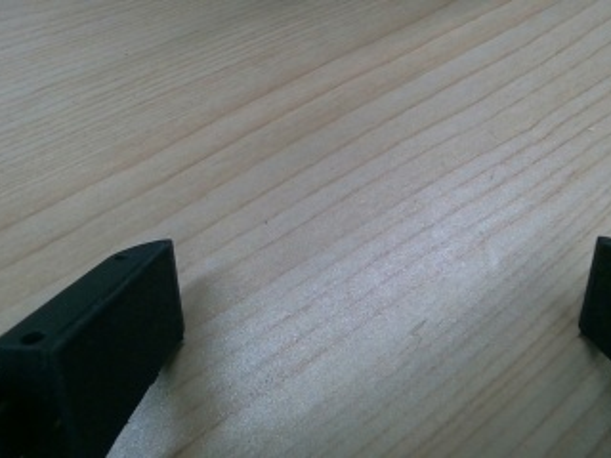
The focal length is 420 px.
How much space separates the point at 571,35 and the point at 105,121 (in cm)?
21.3

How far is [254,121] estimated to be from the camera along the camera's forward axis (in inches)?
6.71

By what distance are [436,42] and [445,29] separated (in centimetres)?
1.1

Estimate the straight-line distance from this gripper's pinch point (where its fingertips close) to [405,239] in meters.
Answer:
0.035

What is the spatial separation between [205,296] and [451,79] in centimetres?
13.6

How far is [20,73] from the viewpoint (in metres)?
0.190

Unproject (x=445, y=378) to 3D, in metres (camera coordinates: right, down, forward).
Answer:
(0.042, 0.045, 0.120)

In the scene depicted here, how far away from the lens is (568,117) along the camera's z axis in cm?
16.4

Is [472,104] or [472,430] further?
[472,104]

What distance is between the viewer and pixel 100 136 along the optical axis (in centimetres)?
17.1

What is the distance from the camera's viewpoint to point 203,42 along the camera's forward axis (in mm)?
195

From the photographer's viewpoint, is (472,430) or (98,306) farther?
(472,430)

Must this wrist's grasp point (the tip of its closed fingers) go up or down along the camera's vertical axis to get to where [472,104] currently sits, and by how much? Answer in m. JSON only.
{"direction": "up", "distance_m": 0.060}

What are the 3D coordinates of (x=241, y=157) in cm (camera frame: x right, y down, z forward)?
(-2.4, -2.8, 16.2)

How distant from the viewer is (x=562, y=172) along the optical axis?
15.2 cm

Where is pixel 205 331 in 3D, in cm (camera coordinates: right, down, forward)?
(-3.1, 3.2, 13.1)

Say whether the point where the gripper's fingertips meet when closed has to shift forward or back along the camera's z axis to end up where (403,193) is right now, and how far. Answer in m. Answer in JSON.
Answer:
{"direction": "forward", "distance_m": 0.038}

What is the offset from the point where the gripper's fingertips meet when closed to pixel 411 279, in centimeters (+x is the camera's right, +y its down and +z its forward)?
(1.7, 0.9, 2.3)

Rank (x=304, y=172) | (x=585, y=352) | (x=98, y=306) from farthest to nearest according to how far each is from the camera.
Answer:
1. (x=304, y=172)
2. (x=585, y=352)
3. (x=98, y=306)

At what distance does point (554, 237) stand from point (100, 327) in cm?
14.0

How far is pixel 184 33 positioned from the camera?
199 mm

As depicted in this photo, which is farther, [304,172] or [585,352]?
[304,172]

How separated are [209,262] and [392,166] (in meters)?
0.076

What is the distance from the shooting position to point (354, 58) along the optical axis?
0.608 ft

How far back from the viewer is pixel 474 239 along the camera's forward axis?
0.141m

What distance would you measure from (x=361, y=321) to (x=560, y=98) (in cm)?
13.1

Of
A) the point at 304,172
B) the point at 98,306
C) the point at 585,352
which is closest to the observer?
the point at 98,306
